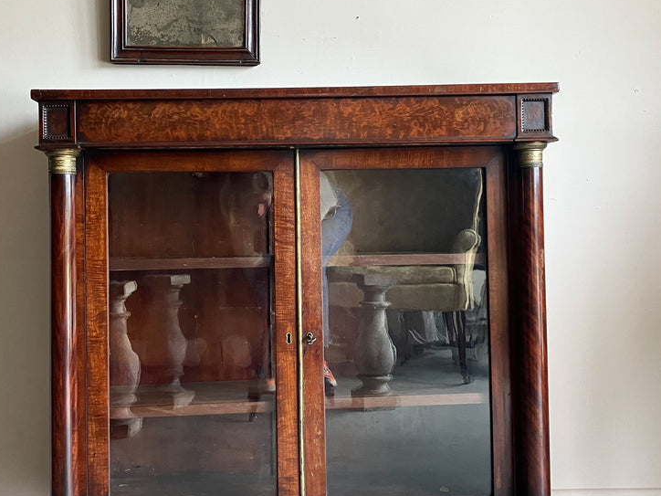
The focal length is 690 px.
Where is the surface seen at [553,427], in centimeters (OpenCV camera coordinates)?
(60, 48, 193)

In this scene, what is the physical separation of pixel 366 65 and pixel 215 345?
34.4 inches

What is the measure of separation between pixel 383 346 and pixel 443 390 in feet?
0.54

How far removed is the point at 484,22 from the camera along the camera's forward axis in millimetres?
1913

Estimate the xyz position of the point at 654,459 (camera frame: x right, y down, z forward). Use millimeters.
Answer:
(865, 565, 1958)

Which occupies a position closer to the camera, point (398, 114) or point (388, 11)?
point (398, 114)

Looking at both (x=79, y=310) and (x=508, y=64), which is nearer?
(x=79, y=310)

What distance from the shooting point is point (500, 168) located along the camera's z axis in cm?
156

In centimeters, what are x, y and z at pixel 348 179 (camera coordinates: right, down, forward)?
(4, -15, 152)

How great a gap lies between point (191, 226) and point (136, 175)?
0.16 m

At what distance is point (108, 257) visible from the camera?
4.87ft

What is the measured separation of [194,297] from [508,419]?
75 centimetres

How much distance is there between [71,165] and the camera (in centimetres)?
143

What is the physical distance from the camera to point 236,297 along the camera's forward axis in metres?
1.53

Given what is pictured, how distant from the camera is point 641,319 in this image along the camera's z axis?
1954 mm

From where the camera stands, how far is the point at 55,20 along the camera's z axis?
178 cm

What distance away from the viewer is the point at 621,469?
6.40 feet

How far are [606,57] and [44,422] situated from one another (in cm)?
182

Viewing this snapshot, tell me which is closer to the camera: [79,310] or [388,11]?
[79,310]

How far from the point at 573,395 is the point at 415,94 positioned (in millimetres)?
983

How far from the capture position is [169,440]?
151cm
